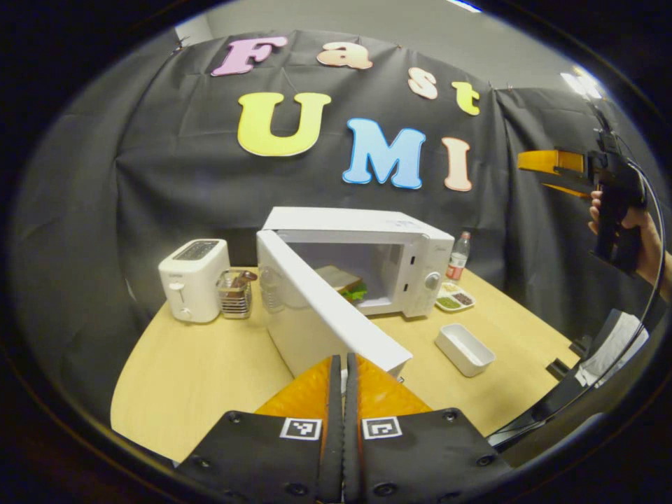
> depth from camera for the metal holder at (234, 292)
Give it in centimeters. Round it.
52 centimeters.
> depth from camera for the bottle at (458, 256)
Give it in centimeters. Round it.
76 centimeters.
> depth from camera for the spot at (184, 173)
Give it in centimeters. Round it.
62 centimeters.
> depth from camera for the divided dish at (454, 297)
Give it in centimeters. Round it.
69 centimeters.
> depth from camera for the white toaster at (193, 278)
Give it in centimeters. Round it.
43 centimeters.
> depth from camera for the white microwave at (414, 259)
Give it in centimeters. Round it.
53 centimeters.
